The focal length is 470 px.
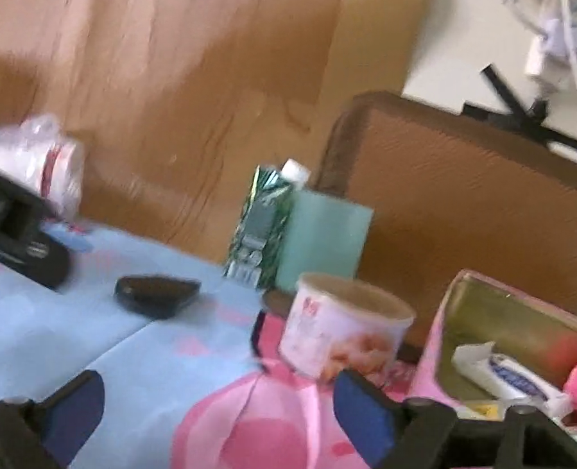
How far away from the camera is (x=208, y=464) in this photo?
169 mm

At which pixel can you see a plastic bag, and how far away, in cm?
[37,154], 41.8 cm

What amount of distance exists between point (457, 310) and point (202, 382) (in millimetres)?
261

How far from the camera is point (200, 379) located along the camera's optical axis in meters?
0.229

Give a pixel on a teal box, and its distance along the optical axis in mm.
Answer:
(327, 237), 425 mm

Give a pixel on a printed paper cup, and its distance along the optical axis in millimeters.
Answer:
[343,332], 270 millimeters

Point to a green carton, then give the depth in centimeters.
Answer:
(261,218), 43.5 centimeters

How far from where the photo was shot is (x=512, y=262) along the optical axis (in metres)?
0.448

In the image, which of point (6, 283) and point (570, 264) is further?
point (570, 264)

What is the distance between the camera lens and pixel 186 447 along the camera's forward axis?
175 millimetres

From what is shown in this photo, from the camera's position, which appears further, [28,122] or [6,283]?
[28,122]

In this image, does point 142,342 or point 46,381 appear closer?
point 46,381

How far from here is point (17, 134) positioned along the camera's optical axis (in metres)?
0.448

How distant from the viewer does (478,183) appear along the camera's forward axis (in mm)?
445

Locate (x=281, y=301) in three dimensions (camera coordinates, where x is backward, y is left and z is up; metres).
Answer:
(-0.406, 0.006, -0.057)

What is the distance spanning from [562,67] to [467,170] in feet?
0.496

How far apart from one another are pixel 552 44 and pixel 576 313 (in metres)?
0.274

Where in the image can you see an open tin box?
(448, 321)

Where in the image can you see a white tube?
[506,376]

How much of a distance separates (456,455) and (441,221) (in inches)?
15.68

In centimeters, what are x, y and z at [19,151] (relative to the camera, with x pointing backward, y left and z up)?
(-41.8, 26.5, 8.7)

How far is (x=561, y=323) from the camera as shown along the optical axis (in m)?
0.370

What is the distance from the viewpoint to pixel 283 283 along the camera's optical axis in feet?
1.433
